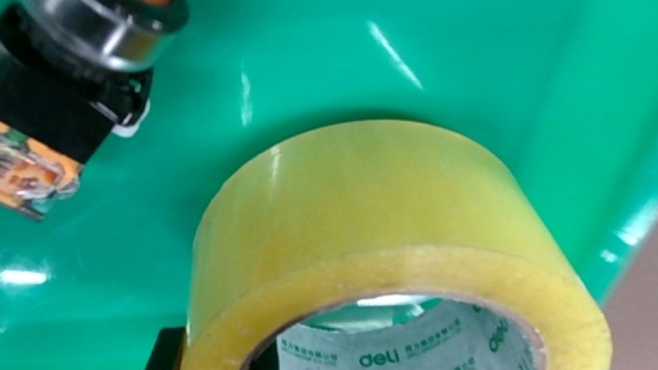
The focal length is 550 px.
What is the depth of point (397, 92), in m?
0.155
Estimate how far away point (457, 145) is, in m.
0.146
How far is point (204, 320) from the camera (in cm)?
12.8
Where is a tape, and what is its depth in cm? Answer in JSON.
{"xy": [477, 331], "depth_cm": 17.1}
